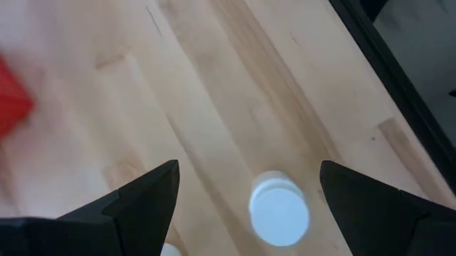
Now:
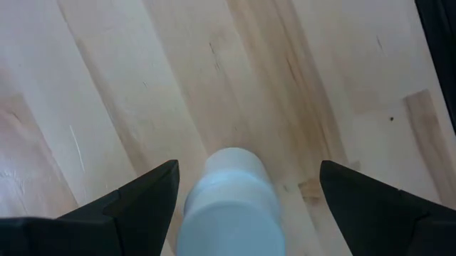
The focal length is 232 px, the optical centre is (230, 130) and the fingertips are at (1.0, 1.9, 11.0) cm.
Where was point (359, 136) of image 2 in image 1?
[353, 154]
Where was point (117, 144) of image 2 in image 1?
[194, 176]
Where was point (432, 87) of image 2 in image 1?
[396, 115]
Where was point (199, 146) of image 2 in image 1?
[247, 172]
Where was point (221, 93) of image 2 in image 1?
[257, 136]
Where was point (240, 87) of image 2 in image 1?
[269, 131]
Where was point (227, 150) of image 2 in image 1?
[266, 172]
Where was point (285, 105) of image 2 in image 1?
[299, 138]
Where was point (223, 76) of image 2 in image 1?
[258, 125]
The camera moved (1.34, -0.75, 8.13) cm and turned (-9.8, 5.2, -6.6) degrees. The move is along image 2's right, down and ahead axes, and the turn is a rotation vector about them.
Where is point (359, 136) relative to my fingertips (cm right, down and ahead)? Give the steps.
In image 1: (353, 154)
Lens distortion: small
With the camera's turn undone = (353, 154) rotated by (9.8, -5.2, 6.6) degrees = (325, 126)
Parallax in x = 325 - 359 = -34 px
Pixels from centre = 325 - 230 = 95 px
Depth = (focal length * move right - pixels from centre * move ahead) / parallax = (232 * 1.34 - 95 * 8.13) / (-34) = (310.88 - 772.35) / (-34) = -461.47 / (-34) = 13.6 cm
Right of the camera = (x - centre x) * depth / focal length = (359 - 230) * 13.6 / 232 = 7.6 cm
Down from the camera = (y - centre y) * depth / focal length = (136 - 130) * 13.6 / 232 = 0.4 cm
Offset = (right, down, depth) - fingertips = (7.6, 0.4, 13.6) - (1.0, 1.9, 11.0) = (6.6, -1.5, 2.6) cm
Would the fingertips close on that exact spot? no
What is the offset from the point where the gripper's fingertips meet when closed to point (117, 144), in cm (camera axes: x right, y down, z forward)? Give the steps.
In image 1: (194, 176)
Lens distortion: small
With the camera's turn undone = (194, 176) rotated by (9.8, -5.2, 6.6) degrees = (170, 131)
Parallax in x = 170 - 117 = 53 px
Pixels from centre = 170 - 230 = -60 px
Depth = (focal length * move right - pixels from centre * move ahead) / parallax = (232 * 1.34 - (-60) * 8.13) / 53 = (310.88 - (-487.8)) / 53 = 798.68 / 53 = 15.1 cm
Right of the camera = (x - centre x) * depth / focal length = (117 - 230) * 15.1 / 232 = -7.4 cm
Down from the camera = (y - centre y) * depth / focal length = (144 - 130) * 15.1 / 232 = 0.9 cm
Offset = (right, down, depth) - fingertips = (-7.4, 0.9, 15.1) - (1.0, 1.9, 11.0) = (-8.4, -1.0, 4.1) cm
Would the fingertips close on that exact spot? no
